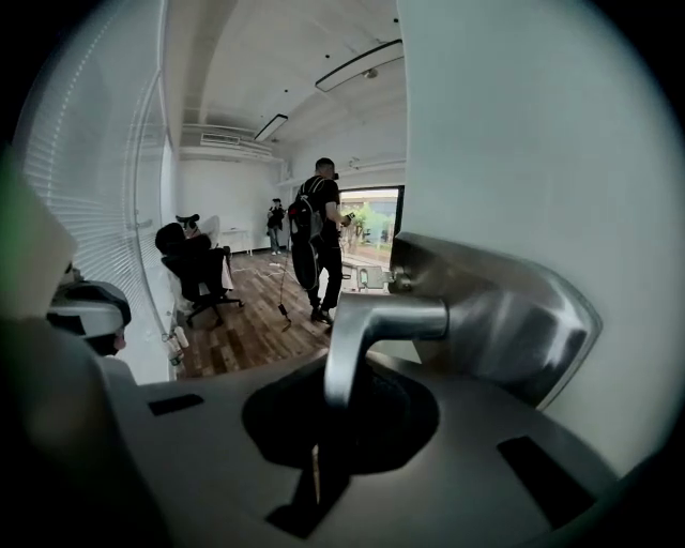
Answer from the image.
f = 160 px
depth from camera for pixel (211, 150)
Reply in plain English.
The distance between the lens and pixel (211, 150) is 111.7 inches.

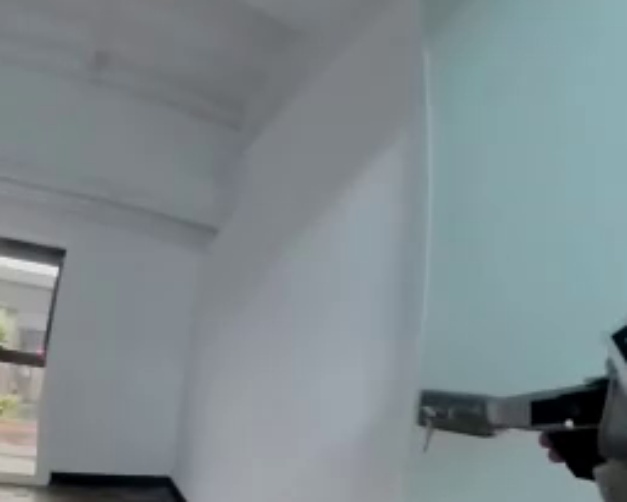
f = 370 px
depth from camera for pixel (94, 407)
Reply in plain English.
The distance between the lens and pixel (94, 407) is 88.3 inches.

